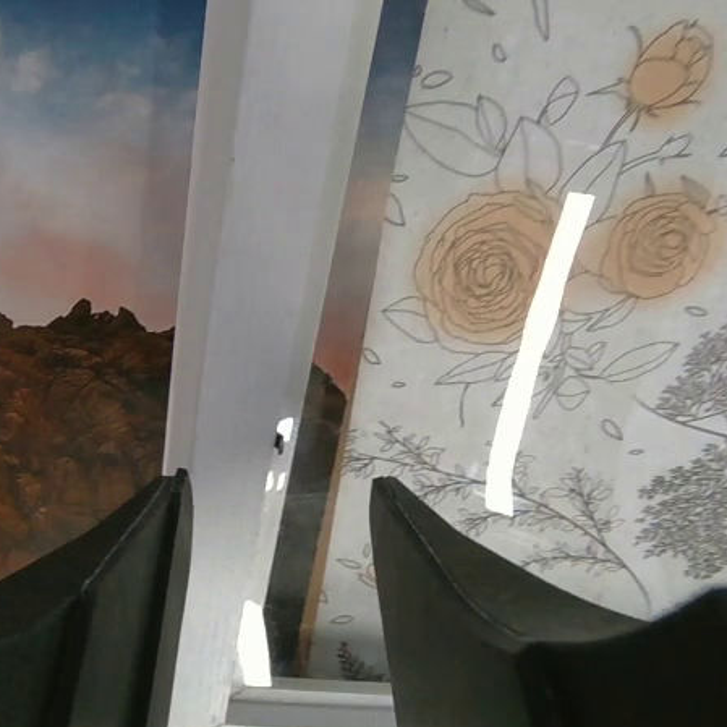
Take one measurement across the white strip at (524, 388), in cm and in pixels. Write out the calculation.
Actual size ≈ 8.8 cm
Edge pixels: (493, 510), (576, 193)
Size in the image = √((576 - 493)² + (510 - 193)²) = 328 px
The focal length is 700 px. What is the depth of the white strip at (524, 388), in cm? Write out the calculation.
Distance = focal length × actual size / size in the image = 700 × 8.8 / 328 = 18.8 cm
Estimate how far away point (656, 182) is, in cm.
16.2
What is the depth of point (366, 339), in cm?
17.5
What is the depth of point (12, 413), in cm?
17.4
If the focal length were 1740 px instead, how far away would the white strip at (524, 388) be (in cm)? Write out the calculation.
Distance = focal length × actual size / size in the image = 1740 × 8.8 / 328 = 46.7 cm
